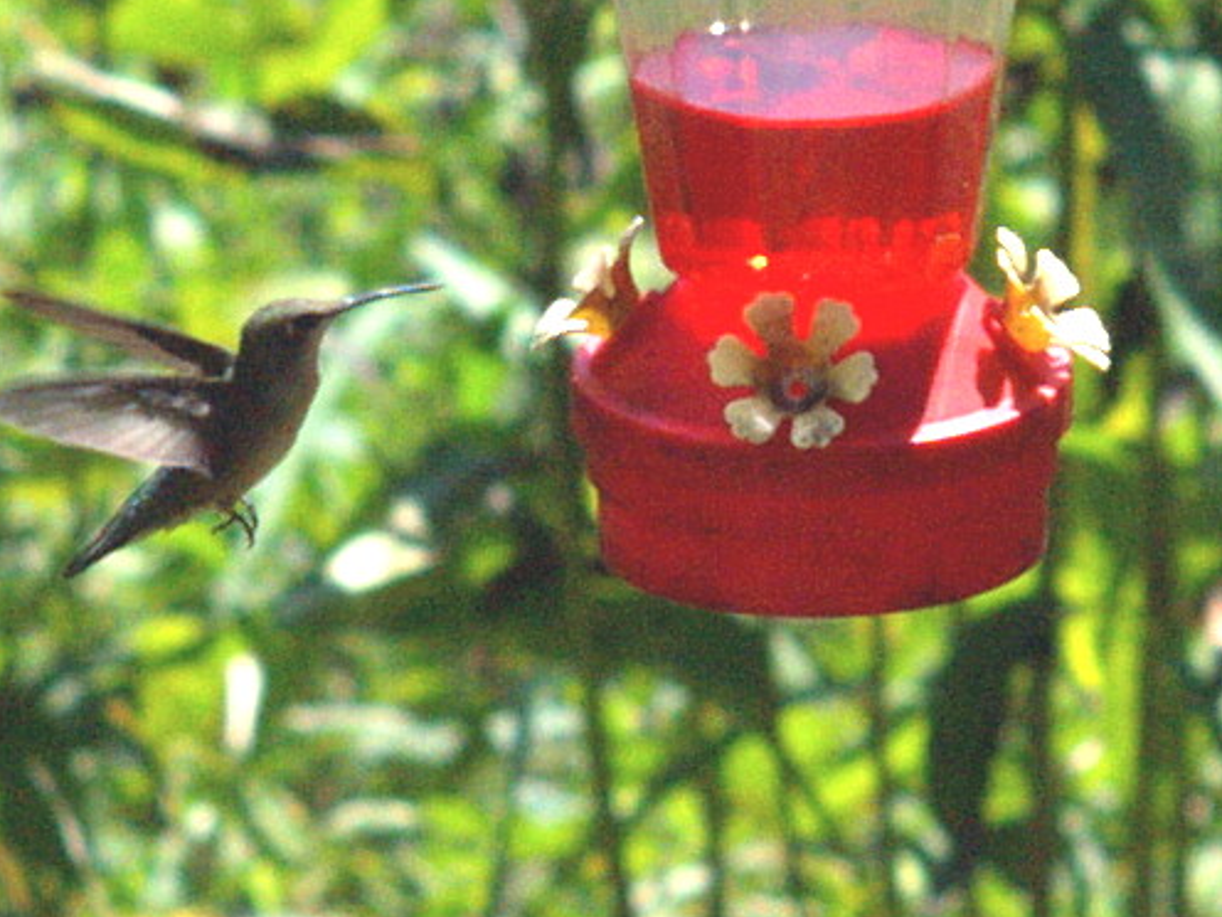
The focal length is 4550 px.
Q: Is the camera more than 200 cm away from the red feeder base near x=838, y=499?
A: Nope.
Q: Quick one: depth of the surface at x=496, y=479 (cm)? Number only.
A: 112.9
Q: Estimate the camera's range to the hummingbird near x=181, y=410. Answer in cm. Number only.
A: 96.7
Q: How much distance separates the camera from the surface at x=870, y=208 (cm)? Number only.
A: 88.7
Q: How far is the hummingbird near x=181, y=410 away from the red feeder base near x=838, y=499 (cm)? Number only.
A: 17.6
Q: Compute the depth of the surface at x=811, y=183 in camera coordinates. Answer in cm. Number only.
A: 88.8
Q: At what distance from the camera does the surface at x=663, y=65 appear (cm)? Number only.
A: 92.4
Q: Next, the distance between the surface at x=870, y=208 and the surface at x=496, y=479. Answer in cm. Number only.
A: 25.8
